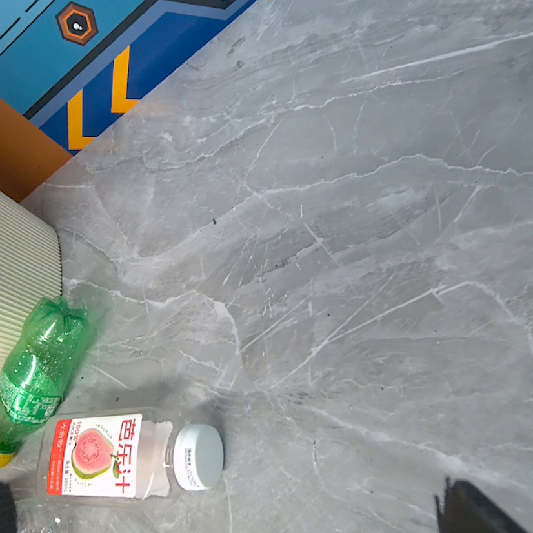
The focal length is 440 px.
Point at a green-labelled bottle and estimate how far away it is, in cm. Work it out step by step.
Position in the image: (40, 366)
Edge pixels: (2, 369), (61, 400)
Size in the image = sqrt((61 - 2)^2 + (400 - 369)^2) = 67 px
True size ≈ 6.0 cm
Distance from the camera = focal length * true size / size in the image = 440 * 6.0 / 67 = 39.4 cm
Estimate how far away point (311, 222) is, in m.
0.363
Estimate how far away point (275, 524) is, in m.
0.287
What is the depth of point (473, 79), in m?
0.336
